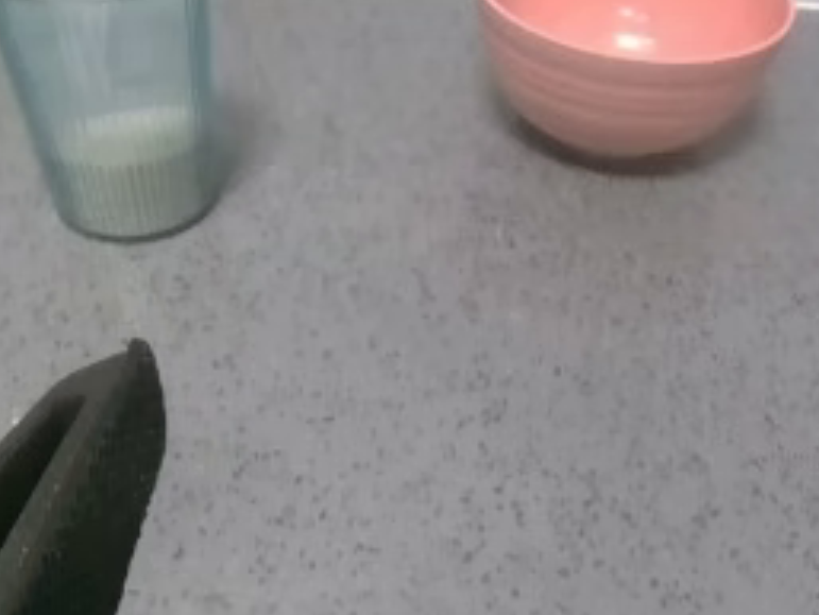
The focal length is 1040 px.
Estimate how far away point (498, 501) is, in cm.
35.2
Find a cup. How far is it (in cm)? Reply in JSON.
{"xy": [97, 71], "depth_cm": 37.5}
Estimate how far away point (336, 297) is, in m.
0.420
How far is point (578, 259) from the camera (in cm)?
44.5
